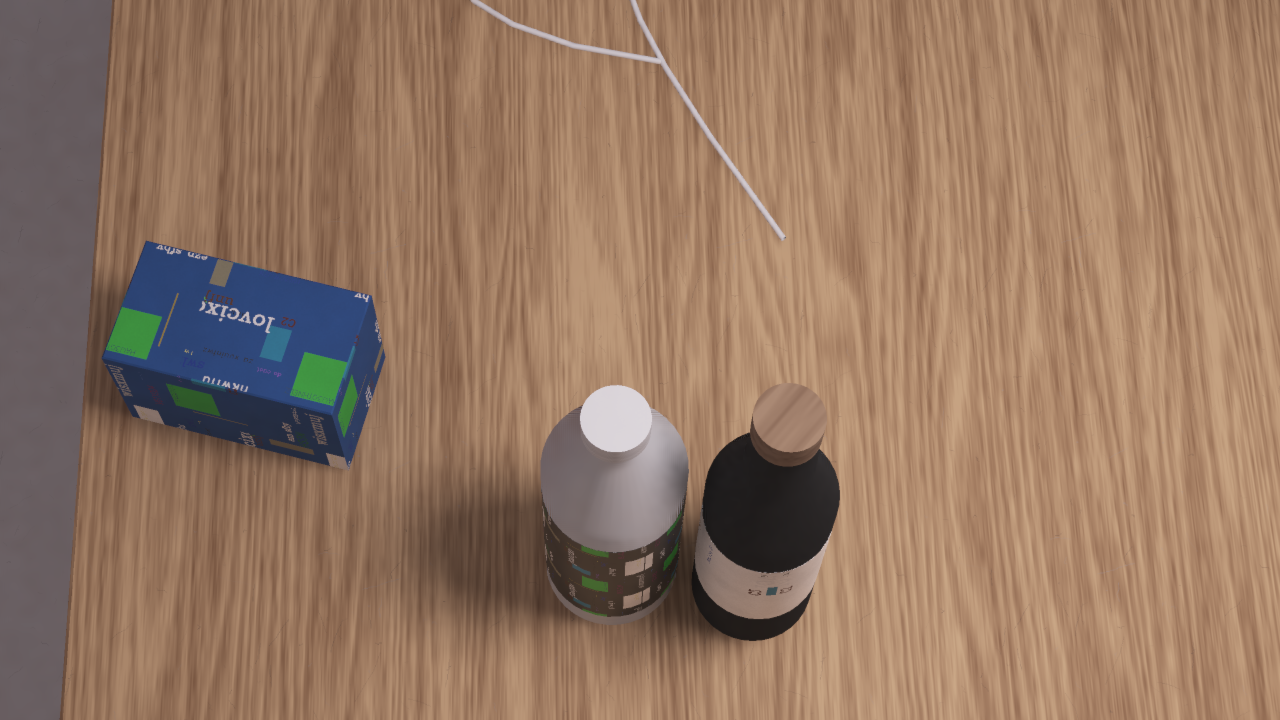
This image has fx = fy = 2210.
Query: Quick one: depth of pixel (219, 414)? Measure in cm. Format: JSON
Result: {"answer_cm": 109.2}
Query: What's the z-distance of pixel (191, 426) from the camera? Measure in cm. Format: JSON
Result: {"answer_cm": 112.1}
Query: what depth is the bottle near (766, 518) at
Measure in cm. Format: JSON
Result: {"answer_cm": 94.6}
Query: So how much further back is pixel (92, 223) than pixel (286, 382), then? Measure in cm. Format: JSON
Result: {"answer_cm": 101.8}
Query: what is distance of the box near (246, 354) to the camera
Measure in cm. Format: JSON
Result: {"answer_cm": 106.0}
Query: Tell me the distance between the camera and pixel (159, 409). Measure in cm. Format: JSON
Result: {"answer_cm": 110.9}
Query: Give the depth of pixel (364, 367) relative to the camera. Measure in cm. Format: JSON
Result: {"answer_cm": 109.9}
Query: how far apart the box near (246, 354) and the bottle near (766, 518)
Measure in cm. Format: JSON
Result: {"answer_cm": 27.7}
